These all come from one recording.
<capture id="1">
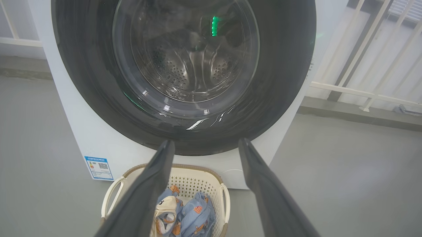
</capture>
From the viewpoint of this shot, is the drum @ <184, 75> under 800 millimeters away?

yes

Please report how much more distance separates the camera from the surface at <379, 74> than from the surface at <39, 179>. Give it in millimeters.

600 millimeters

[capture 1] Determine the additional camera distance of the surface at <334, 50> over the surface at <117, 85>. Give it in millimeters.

787 millimeters

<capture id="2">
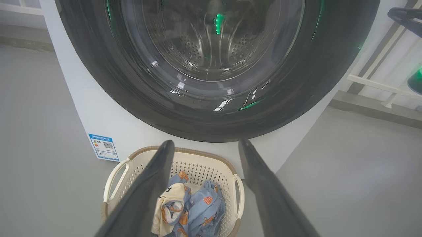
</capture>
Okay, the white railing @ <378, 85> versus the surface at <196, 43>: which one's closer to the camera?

the surface at <196, 43>

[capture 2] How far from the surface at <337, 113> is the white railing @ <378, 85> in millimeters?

385 millimeters

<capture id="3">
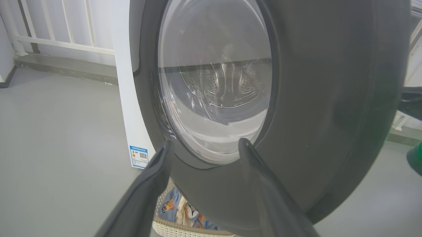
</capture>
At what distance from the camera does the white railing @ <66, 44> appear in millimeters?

1191 millimeters

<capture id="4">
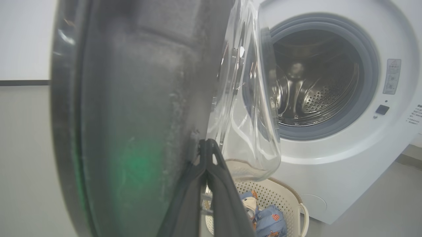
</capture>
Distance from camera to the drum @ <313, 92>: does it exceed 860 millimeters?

no

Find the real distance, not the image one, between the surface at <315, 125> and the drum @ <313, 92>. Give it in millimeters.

96 millimeters

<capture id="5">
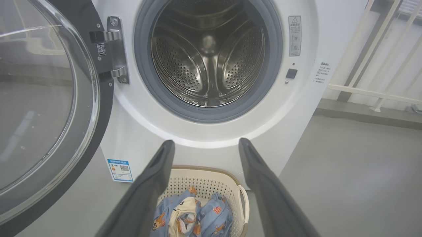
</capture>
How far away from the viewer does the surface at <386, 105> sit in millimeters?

1215 millimeters

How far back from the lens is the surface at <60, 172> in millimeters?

278 millimeters

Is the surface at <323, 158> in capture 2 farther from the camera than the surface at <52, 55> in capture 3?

no

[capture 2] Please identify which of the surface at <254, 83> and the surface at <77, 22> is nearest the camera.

the surface at <77, 22>

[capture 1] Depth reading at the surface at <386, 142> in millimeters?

1066 millimeters

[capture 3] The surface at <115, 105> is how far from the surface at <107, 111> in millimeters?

82 millimeters

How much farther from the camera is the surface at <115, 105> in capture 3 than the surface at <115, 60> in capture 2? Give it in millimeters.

740 millimeters

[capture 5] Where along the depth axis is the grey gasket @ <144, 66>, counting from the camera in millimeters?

370 millimeters

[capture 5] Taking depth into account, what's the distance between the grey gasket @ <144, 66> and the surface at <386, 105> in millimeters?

1745 millimeters

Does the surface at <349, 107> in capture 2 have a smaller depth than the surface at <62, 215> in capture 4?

no

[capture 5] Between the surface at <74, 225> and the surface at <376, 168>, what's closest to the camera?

the surface at <74, 225>

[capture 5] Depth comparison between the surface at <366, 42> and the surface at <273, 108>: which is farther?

the surface at <366, 42>

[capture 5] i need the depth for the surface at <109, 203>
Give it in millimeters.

516 millimeters

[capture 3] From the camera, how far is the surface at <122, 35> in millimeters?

398 millimeters

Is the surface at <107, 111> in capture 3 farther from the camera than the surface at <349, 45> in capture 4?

yes

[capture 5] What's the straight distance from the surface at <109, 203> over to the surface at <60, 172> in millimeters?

308 millimeters

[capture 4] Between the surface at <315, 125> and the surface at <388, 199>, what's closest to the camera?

the surface at <315, 125>

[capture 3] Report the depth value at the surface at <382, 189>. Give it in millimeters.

748 millimeters

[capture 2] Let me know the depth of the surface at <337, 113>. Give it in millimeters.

1128 millimeters

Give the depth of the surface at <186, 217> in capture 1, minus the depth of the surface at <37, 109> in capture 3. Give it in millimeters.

-457 millimeters

